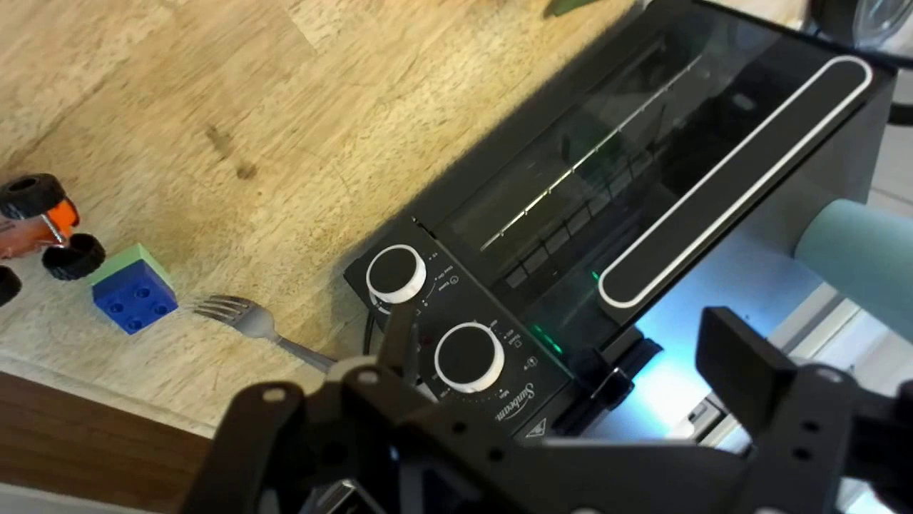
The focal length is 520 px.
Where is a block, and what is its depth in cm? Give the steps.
Position in the image: (136, 293)
Endpoints: (117, 270), (150, 324)
Apparent span = √((150 - 117)² + (324 - 270)²) = 63 px
True span ≈ 3.7 cm
Depth = focal length × true span / apparent span = 520 × 3.7 / 63 = 30.5 cm
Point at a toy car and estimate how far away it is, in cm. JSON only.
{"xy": [43, 221], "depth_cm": 28.3}
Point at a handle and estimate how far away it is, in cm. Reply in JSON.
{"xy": [735, 181], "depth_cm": 29.4}
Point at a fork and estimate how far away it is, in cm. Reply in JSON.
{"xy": [257, 324], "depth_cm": 41.4}
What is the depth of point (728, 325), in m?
0.142
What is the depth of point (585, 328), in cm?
32.3
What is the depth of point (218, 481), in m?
0.084
